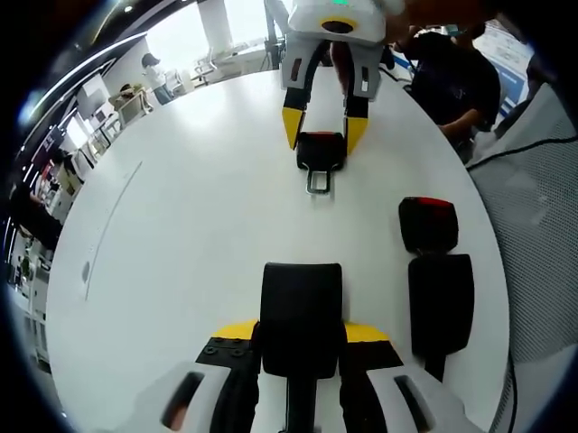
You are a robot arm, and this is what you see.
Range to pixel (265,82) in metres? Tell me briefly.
About 0.363 meters from the camera.
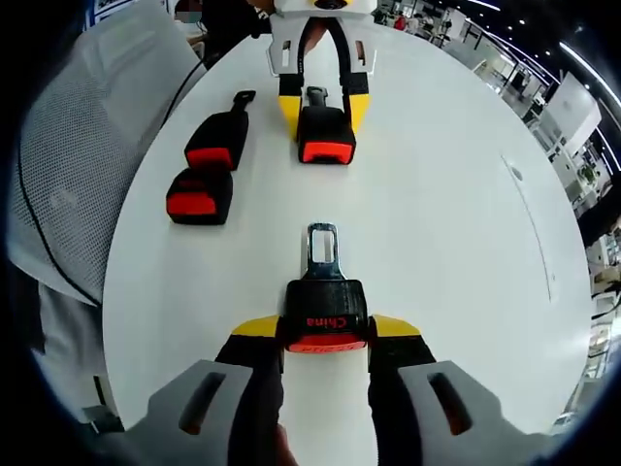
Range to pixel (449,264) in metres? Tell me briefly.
About 0.166 meters from the camera.
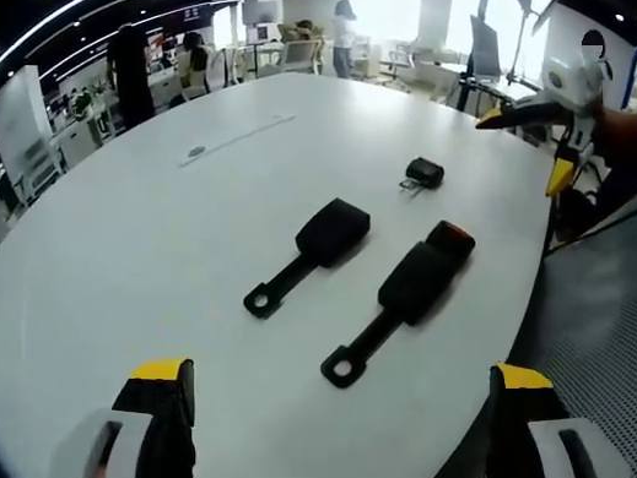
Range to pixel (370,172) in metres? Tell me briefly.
About 0.384 meters from the camera.
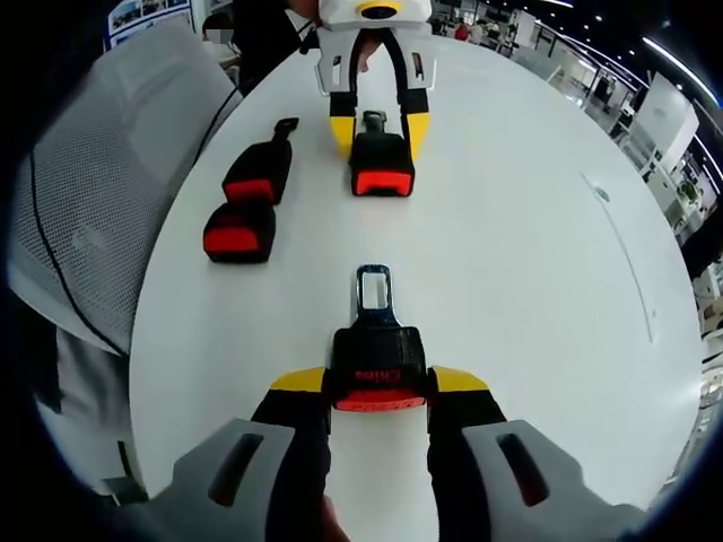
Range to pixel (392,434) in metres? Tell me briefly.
About 0.119 meters from the camera.
